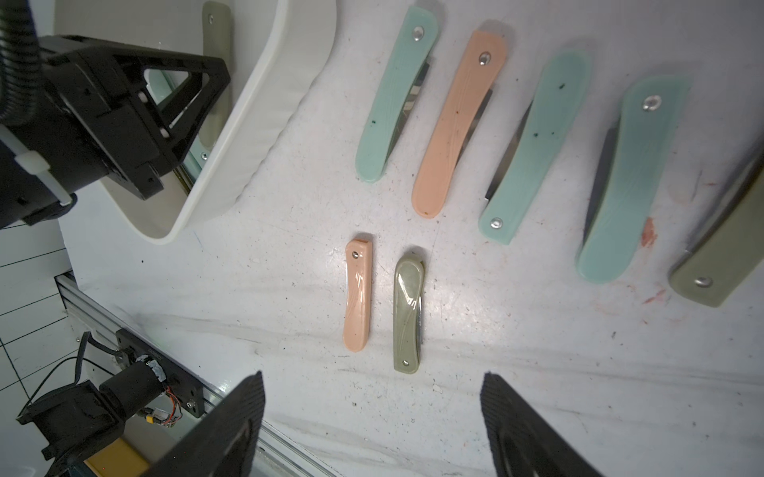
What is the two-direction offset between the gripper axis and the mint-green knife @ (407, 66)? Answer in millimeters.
right by 20 millimetres, up by 102 millimetres
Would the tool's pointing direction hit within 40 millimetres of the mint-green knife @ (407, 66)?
no
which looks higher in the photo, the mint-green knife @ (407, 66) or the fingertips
the mint-green knife @ (407, 66)
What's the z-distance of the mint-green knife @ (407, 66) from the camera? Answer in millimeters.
159 millimetres
